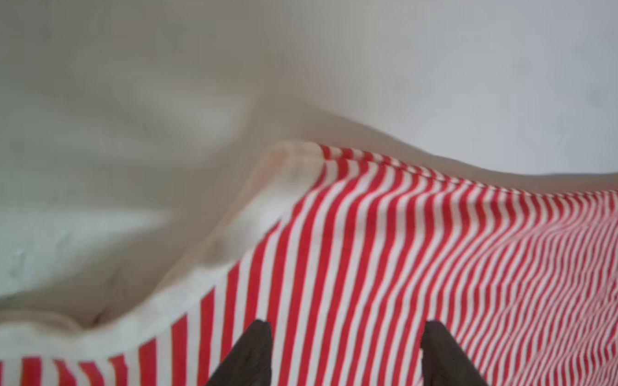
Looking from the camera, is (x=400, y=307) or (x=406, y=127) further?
(x=400, y=307)

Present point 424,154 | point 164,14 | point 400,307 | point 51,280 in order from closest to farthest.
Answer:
point 164,14
point 51,280
point 424,154
point 400,307

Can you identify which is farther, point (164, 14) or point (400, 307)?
point (400, 307)

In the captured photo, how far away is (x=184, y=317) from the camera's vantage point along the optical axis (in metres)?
0.130

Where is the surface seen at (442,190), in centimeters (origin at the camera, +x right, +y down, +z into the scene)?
(6.4, -0.1, 14.1)

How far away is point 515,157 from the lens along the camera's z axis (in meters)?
0.155

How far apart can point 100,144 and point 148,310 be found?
0.059 m

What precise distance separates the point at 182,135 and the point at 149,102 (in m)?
0.013

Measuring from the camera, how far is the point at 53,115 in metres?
0.097

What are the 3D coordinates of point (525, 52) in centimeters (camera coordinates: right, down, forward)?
(10.5, -6.4, 13.2)

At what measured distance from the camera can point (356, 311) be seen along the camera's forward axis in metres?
0.158

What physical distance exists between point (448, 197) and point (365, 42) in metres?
0.080

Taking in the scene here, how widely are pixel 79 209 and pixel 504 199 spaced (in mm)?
182

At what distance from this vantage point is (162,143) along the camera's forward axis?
10.7cm

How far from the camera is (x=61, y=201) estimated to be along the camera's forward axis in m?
0.106

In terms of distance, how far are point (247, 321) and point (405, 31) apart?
129 millimetres

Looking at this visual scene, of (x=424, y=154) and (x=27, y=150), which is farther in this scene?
(x=424, y=154)

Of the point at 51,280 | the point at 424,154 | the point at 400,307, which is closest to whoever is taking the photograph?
the point at 51,280

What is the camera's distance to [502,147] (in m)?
0.149

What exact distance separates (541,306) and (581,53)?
165 mm

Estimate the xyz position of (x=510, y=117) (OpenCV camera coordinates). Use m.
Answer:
(0.104, -0.036, 0.144)

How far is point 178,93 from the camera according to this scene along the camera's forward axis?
0.103 meters

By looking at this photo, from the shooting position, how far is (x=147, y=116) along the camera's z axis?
0.103m
